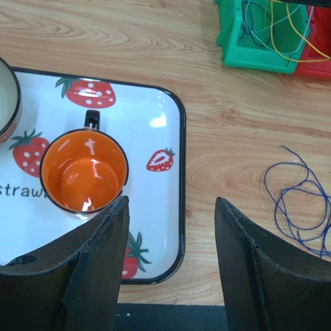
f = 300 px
the orange mug at [82, 172] sideways correction = 115mm left
the strawberry tray at [180, 138] offset left or right = 8mm right
the strawberry tray at [180, 138] distance along gripper axis = 221mm
